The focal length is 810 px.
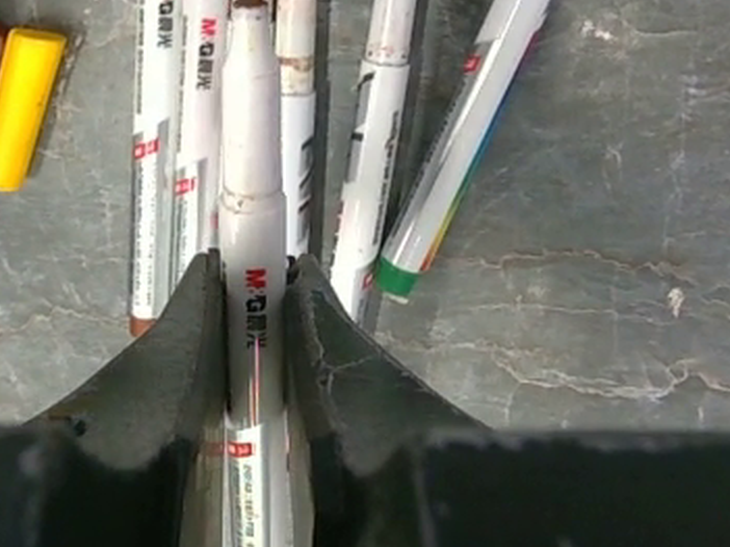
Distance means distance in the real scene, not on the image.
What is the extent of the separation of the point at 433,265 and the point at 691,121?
0.199 ft

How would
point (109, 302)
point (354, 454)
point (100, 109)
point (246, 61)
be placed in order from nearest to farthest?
1. point (354, 454)
2. point (246, 61)
3. point (100, 109)
4. point (109, 302)

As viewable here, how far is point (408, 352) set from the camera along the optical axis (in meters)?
0.200

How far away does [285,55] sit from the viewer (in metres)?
0.163

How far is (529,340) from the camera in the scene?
0.633 feet

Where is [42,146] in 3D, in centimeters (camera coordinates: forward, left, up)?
(19.1, 8.0, 3.1)

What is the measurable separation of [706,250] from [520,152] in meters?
0.043

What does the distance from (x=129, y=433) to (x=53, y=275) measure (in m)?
0.149

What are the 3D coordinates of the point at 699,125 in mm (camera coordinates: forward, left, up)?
(166, -65, 29)

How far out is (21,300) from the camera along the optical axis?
0.213 metres

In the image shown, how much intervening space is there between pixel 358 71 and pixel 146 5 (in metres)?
0.047

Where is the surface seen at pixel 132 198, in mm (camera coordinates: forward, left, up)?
(187, 55, 18)

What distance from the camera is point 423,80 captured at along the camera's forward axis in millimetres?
170

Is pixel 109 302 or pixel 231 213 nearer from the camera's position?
pixel 231 213

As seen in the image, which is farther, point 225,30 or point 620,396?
point 620,396

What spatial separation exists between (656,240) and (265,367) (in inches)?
3.68

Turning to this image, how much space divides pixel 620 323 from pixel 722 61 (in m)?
0.060

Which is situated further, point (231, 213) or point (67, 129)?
point (67, 129)

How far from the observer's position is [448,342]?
197 millimetres

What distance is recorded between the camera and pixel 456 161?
0.167 meters

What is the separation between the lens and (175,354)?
3.78 inches

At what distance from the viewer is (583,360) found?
19.3 cm

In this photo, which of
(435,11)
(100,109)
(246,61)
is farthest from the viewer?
(100,109)
